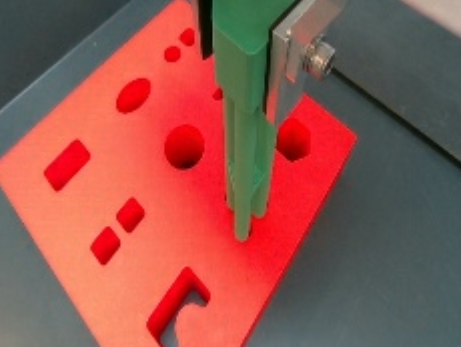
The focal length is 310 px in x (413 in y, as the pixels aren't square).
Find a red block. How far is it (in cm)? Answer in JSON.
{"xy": [139, 229], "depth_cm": 24.1}
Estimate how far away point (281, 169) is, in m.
0.264
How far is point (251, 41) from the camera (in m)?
0.115
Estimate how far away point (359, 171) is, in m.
0.319
